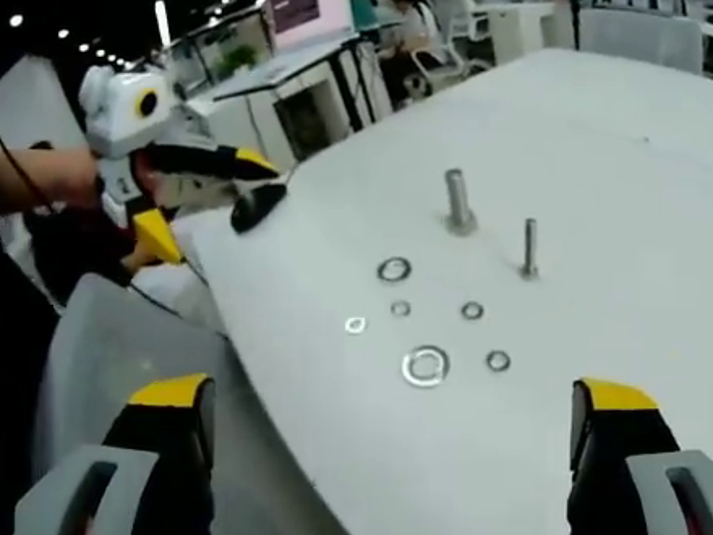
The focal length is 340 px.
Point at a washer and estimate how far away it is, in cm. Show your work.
Pixel: (423, 365)
Opposite edges: (402, 366), (448, 366)
Size in the image = 448 - 402 = 46 px
Real size ~ 3.5 cm
Distance = focal length * real size / size in the image = 340 * 3.5 / 46 = 25.9 cm
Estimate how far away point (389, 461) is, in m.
0.195
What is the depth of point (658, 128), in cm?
40.5
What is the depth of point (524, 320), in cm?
25.2
